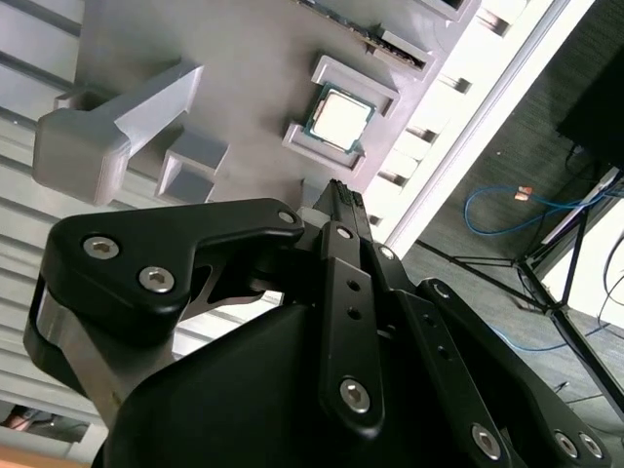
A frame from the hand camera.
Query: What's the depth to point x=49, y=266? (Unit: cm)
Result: 7.2 centimeters
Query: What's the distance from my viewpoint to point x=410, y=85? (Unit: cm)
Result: 25.6 centimeters
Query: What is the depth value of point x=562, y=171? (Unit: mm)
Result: 1193 millimeters
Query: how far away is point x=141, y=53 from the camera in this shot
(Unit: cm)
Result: 24.9 centimeters
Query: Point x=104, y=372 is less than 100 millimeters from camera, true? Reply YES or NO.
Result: YES
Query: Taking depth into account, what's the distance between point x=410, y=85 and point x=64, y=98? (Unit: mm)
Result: 218 millimeters
